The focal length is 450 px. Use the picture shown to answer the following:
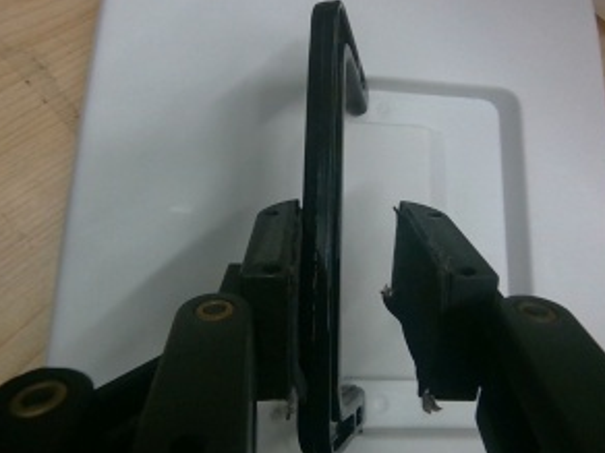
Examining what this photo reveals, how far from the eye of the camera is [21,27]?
175 millimetres

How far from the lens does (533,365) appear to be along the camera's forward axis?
0.06m

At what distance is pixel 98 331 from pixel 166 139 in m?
0.07

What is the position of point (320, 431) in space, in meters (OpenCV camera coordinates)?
(0.003, 0.040, 0.088)

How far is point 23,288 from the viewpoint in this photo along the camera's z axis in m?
0.15

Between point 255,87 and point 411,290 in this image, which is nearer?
point 411,290

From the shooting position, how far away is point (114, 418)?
0.218 feet

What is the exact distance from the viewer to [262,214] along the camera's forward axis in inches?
3.99

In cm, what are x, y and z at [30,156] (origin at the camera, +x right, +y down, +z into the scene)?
(-10.0, -2.6, 16.5)

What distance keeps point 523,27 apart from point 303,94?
0.09m

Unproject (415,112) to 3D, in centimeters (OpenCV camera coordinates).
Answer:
(4.2, -4.2, 16.6)

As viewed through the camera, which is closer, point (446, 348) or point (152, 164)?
point (446, 348)

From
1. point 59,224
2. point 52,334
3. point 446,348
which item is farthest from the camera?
point 59,224

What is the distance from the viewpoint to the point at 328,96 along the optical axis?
0.10m

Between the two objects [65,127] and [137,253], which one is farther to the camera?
[65,127]

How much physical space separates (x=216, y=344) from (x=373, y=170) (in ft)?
0.35

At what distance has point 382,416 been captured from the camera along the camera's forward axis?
0.449 feet

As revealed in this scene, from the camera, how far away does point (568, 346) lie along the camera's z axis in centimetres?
6.3

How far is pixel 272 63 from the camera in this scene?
0.17 metres

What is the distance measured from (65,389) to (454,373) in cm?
6.2

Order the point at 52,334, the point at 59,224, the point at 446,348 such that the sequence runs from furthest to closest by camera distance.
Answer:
the point at 59,224 → the point at 52,334 → the point at 446,348

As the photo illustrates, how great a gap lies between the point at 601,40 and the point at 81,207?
218mm
